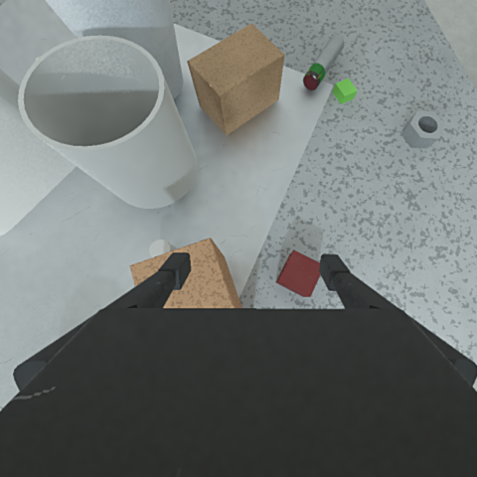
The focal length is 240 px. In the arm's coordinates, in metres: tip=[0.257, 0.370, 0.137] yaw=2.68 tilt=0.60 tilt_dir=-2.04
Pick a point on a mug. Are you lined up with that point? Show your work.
Mug: at (105, 108)
Where the gripper would land, going straight down: (254, 278)
Error right in the picture ≈ -0.127 m
Error up in the picture ≈ 0.136 m
Picture right, in the arm's axes = (cos(yaw), sin(yaw)) = (cos(2.68), sin(2.68)) = (-0.895, 0.445)
Picture up, in the arm's axes = (-sin(yaw), cos(yaw)) = (-0.445, -0.895)
Move = error right · picture right + error up · picture up = -0.127 · (-0.895, 0.445) + 0.136 · (-0.445, -0.895) = (0.053, -0.178) m
Goal = tip + move = (0.257, 0.370) + (0.053, -0.178) = (0.310, 0.192) m
Length of the move = √(0.053² + (-0.178)²) = 0.186 m
Lined up (within 0.02 m)? 0.186 ≥ 0.02, so no
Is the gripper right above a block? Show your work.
Block: at (299, 274)
Where the gripper would land, going straight down: (254, 278)
Error right in the picture ≈ 0.036 m
Error up in the picture ≈ 0.001 m
Picture right, in the arm's axes = (cos(yaw), sin(yaw)) = (cos(2.68), sin(2.68)) = (-0.895, 0.445)
Picture up, in the arm's axes = (-sin(yaw), cos(yaw)) = (-0.445, -0.895)
Move = error right · picture right + error up · picture up = 0.036 · (-0.895, 0.445) + 0.001 · (-0.445, -0.895) = (-0.033, 0.015) m
Goal = tip + move = (0.257, 0.370) + (-0.033, 0.015) = (0.224, 0.385) m
Length of the move = √((-0.033)² + 0.015²) = 0.036 m
Lined up (within 0.02 m)? 0.036 ≥ 0.02, so no
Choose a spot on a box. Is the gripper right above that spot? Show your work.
Box: at (238, 78)
Where the gripper would land, going straight down: (254, 278)
Error right in the picture ≈ -0.017 m
Error up in the picture ≈ 0.164 m
Picture right, in the arm's axes = (cos(yaw), sin(yaw)) = (cos(2.68), sin(2.68)) = (-0.895, 0.445)
Picture up, in the arm's axes = (-sin(yaw), cos(yaw)) = (-0.445, -0.895)
Move = error right · picture right + error up · picture up = -0.017 · (-0.895, 0.445) + 0.164 · (-0.445, -0.895) = (-0.058, -0.154) m
Goal = tip + move = (0.257, 0.370) + (-0.058, -0.154) = (0.199, 0.216) m
Length of the move = √((-0.058)² + (-0.154)²) = 0.165 m
Lined up (within 0.02 m)? 0.165 ≥ 0.02, so no
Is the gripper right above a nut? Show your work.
Nut: at (427, 125)
Where the gripper would land, going straight down: (254, 278)
Error right in the picture ≈ 0.182 m
Error up in the picture ≈ 0.162 m
Picture right, in the arm's axes = (cos(yaw), sin(yaw)) = (cos(2.68), sin(2.68)) = (-0.895, 0.445)
Picture up, in the arm's axes = (-sin(yaw), cos(yaw)) = (-0.445, -0.895)
Move = error right · picture right + error up · picture up = 0.182 · (-0.895, 0.445) + 0.162 · (-0.445, -0.895) = (-0.235, -0.064) m
Goal = tip + move = (0.257, 0.370) + (-0.235, -0.064) = (0.022, 0.306) m
Length of the move = √((-0.235)² + (-0.064)²) = 0.244 m
Lined up (within 0.02 m)? 0.244 ≥ 0.02, so no
